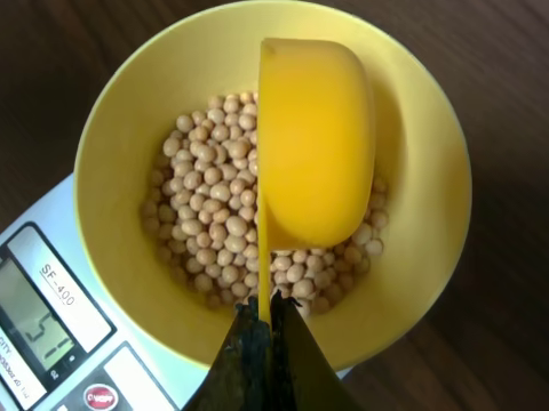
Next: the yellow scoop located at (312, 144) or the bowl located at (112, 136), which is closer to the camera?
The yellow scoop
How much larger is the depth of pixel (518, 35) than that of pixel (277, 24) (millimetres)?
94 millimeters
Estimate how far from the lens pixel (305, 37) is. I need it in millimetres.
129 millimeters
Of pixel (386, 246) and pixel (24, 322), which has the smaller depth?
Pixel (386, 246)
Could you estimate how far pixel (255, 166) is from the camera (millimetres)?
146 millimeters
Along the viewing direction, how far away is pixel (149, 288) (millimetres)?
118 millimeters
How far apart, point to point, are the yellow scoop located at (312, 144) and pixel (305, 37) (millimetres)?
56 millimeters
